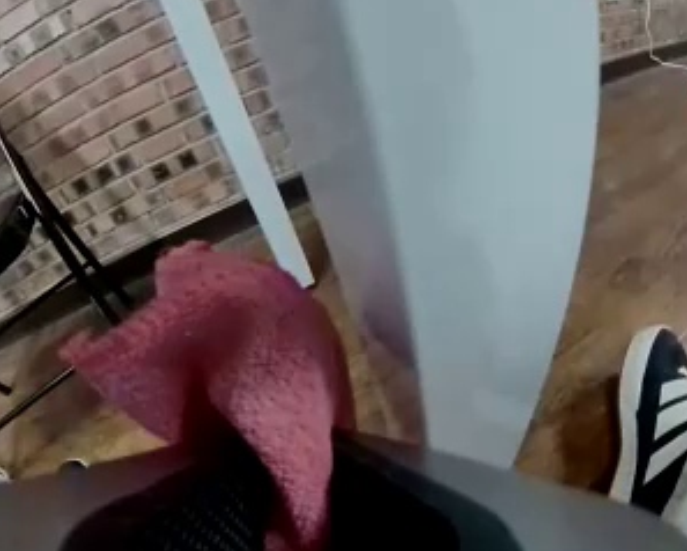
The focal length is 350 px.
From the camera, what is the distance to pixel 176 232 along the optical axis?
897mm

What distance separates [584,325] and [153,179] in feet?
3.144

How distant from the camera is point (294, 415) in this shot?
0.087m

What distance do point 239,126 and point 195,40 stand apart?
0.138m

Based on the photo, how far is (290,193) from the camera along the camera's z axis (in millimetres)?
961

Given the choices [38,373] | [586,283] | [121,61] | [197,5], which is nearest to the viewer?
[197,5]

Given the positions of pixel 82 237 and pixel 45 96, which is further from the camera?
pixel 82 237

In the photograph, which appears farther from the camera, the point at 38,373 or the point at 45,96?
the point at 38,373

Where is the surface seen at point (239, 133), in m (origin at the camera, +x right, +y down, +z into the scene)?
(-0.154, -0.215, 0.488)

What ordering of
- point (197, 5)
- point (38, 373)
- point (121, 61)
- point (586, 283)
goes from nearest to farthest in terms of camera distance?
point (197, 5)
point (586, 283)
point (121, 61)
point (38, 373)

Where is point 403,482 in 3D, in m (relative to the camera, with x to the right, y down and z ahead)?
(0.014, 0.047, 0.074)

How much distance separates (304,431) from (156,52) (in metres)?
0.878

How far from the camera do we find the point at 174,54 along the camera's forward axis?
0.659 meters

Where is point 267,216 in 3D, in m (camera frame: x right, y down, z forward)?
(-0.129, -0.101, 0.583)

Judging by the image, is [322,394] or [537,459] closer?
[322,394]

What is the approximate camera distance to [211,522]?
72 millimetres

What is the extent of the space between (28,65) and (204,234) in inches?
24.49

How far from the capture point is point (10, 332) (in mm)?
820

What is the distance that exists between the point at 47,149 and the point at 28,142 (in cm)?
5.1

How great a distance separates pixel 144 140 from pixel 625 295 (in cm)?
103.8

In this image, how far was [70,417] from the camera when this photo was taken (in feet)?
1.892

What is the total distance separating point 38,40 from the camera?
0.510 metres

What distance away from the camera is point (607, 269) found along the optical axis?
1.798 feet
